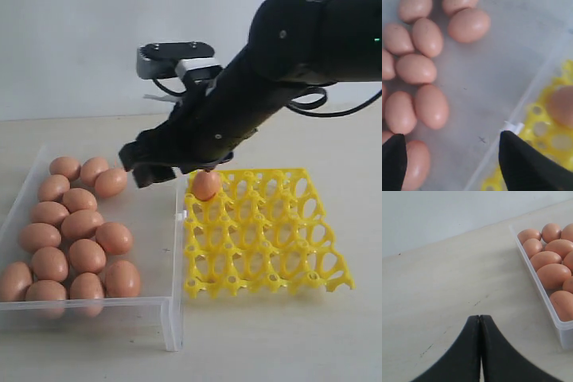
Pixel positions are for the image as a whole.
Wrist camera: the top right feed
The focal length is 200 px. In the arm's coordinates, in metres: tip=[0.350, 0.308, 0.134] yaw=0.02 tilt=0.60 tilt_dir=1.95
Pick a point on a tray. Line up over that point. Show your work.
Tray: at (542, 142)
Going straight down, the gripper lands at: (475, 139)
Gap right in the image ≈ 0.074 m
Gap up in the image ≈ 0.000 m
Image right, in the arm's axes = (cos(yaw), sin(yaw)) = (cos(0.02), sin(0.02)) = (1.000, 0.020)
Image up, in the arm's axes = (-sin(yaw), cos(yaw)) = (-0.020, 1.000)
Move = gap right · image right + gap up · image up = 0.074 · (1.000, 0.020) + 0.000 · (-0.020, 1.000) = (0.074, 0.001) m
Goal = tip + move = (0.350, 0.308) + (0.074, 0.001) = (0.424, 0.309) m
Length of the move = √(0.074² + 0.001²) = 0.074 m
Lined up already (within 0.02 m)? 0.074 ≥ 0.02, so no
